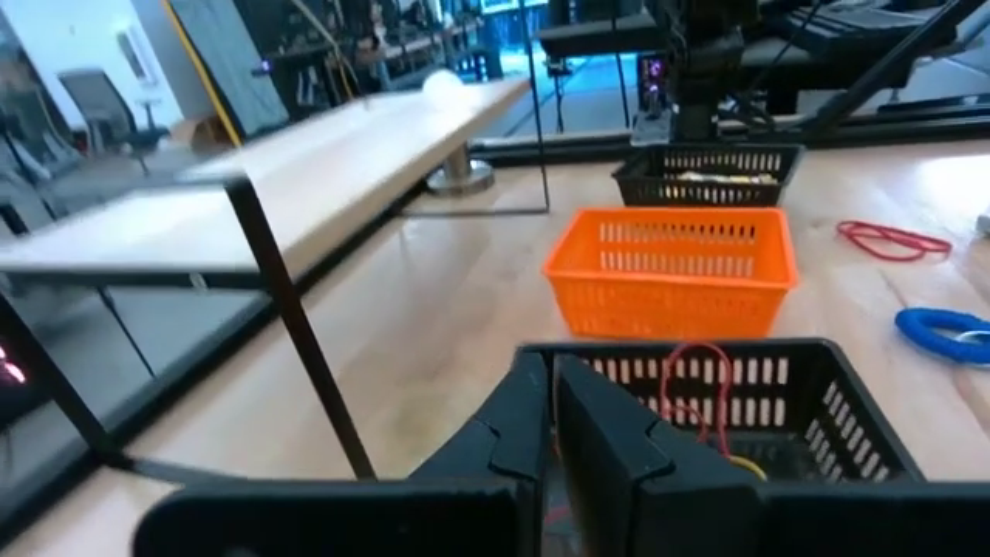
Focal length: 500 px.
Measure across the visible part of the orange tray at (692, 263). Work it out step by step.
True span ≈ 15.1 cm
Edges: (545, 273), (797, 273)
Span in the image = 797 - 545 = 252 px
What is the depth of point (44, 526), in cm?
29.1
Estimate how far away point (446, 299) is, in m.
0.45
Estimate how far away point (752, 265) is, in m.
0.38
